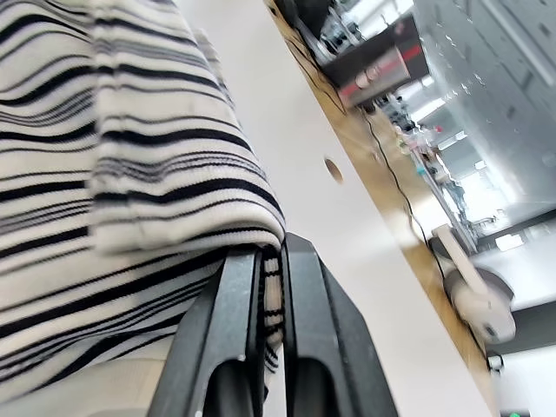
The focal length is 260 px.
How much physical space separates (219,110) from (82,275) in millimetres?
81

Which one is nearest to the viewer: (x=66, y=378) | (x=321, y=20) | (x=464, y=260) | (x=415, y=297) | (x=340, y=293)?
(x=340, y=293)

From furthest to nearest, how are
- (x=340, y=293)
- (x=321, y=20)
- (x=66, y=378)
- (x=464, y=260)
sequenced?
(x=321, y=20), (x=464, y=260), (x=66, y=378), (x=340, y=293)

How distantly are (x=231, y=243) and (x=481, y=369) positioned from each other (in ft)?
2.145

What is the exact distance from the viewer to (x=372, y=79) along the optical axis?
28.03 inches

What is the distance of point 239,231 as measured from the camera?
7.8cm

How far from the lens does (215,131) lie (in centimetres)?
10.2

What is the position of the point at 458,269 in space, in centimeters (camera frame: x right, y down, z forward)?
(39.2, 9.7, 56.8)

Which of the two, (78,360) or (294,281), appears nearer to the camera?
(294,281)

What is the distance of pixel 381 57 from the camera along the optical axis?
698mm

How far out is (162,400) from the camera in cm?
5.0

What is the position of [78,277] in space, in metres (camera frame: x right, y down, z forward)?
(-0.068, 0.018, 0.091)

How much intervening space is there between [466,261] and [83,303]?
0.666m

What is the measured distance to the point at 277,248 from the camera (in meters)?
0.080

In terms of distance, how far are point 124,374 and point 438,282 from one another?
0.636m

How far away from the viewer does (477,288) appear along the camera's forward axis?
0.521m

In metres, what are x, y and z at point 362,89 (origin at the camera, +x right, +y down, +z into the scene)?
(0.241, -0.376, 0.731)

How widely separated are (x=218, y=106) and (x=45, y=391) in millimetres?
120

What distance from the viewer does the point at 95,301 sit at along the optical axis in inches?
3.59

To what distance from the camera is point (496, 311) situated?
50.0 centimetres

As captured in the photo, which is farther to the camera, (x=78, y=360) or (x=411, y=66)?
(x=411, y=66)

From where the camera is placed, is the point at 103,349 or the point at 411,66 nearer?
the point at 103,349

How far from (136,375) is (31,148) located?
9.9cm
